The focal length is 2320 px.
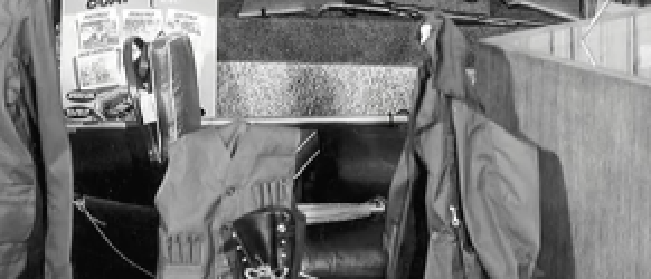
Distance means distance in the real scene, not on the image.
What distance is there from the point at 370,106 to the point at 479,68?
1.77 m

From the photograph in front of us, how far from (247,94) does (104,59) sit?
3.08ft

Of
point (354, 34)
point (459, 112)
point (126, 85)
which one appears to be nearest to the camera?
point (459, 112)

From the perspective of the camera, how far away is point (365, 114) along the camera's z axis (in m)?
6.75

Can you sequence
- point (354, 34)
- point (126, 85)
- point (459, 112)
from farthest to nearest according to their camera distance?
point (354, 34)
point (126, 85)
point (459, 112)

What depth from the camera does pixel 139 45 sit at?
19.2 ft

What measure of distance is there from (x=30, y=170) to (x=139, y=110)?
3.06 ft

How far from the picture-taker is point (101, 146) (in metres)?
5.71

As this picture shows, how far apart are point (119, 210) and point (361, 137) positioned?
799 mm

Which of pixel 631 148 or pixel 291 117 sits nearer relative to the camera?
pixel 631 148

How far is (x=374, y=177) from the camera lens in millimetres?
5822

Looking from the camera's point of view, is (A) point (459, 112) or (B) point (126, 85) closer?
(A) point (459, 112)

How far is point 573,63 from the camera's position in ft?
16.3

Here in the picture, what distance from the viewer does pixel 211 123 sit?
582 cm

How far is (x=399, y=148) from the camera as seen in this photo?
5875mm

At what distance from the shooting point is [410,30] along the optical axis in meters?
6.98

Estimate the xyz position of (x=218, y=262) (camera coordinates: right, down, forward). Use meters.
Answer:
(-0.22, 0.25, 4.76)

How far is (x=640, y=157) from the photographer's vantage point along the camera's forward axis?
15.8 feet

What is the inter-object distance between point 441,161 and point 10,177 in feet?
2.94

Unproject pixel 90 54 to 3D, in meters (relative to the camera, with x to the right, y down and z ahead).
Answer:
(-0.61, -0.22, 5.98)

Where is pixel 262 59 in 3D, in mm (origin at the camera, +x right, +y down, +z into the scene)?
(-186, -239, 6905)

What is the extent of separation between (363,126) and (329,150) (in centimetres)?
16
